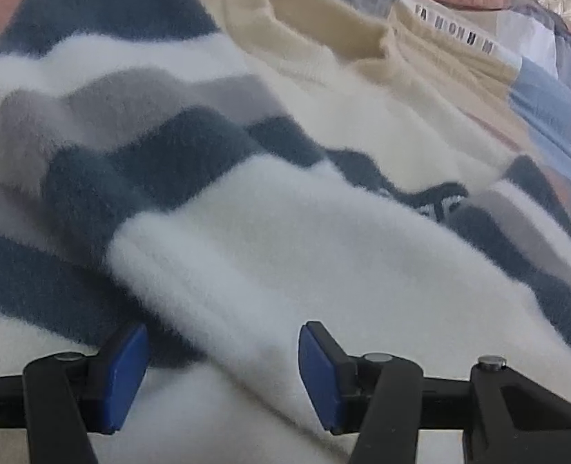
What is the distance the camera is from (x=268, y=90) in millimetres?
291

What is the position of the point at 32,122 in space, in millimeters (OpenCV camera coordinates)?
(-95, -42, 176)

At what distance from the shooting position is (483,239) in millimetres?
313

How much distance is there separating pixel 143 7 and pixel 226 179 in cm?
13.3

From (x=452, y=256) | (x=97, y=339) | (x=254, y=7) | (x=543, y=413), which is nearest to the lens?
(x=543, y=413)

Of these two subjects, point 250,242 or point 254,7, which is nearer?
point 250,242

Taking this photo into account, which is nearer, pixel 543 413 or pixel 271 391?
pixel 543 413

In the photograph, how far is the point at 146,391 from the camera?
0.167 m

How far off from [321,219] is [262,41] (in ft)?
0.782

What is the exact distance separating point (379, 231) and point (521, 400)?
14.2 centimetres

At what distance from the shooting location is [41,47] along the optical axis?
0.685ft

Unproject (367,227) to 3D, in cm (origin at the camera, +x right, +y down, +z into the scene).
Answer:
(3.6, -0.2, 22.5)

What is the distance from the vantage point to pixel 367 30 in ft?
1.465

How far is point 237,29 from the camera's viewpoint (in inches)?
15.67

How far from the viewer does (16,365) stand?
5.85 inches

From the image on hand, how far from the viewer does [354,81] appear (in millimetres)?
441

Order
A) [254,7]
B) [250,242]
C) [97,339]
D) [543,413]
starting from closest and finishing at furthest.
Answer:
[543,413], [97,339], [250,242], [254,7]

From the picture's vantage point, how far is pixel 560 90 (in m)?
0.790

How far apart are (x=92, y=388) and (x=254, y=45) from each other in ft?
1.153

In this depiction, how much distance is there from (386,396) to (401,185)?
0.287 metres

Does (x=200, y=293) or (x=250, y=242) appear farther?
(x=250, y=242)

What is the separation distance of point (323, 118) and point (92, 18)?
0.183m

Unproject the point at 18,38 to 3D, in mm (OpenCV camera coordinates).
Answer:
(-126, -94, 212)
